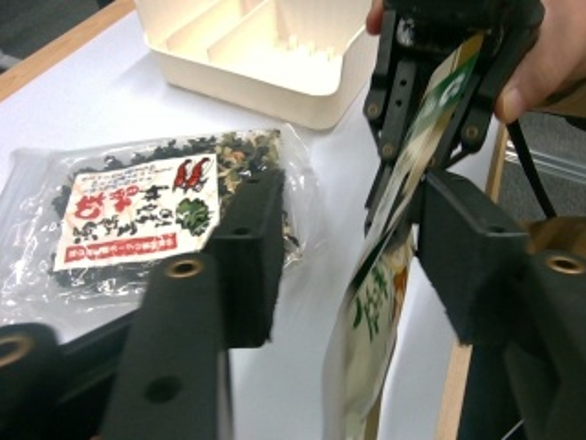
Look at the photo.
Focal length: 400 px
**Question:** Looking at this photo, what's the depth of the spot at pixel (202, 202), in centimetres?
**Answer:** 32.1 cm.

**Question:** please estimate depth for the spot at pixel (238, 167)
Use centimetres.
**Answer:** 34.8 cm.

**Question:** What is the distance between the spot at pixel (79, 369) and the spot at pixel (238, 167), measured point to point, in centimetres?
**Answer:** 28.5 cm.

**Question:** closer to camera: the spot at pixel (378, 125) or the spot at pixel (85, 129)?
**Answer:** The spot at pixel (378, 125).

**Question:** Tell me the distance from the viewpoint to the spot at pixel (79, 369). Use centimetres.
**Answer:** 7.1 cm.

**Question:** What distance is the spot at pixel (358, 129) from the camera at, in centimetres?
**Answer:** 41.0 cm.

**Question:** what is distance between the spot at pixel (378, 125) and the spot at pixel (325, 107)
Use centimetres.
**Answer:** 18.2 cm.

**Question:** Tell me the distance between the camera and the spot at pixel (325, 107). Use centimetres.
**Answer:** 37.3 cm.

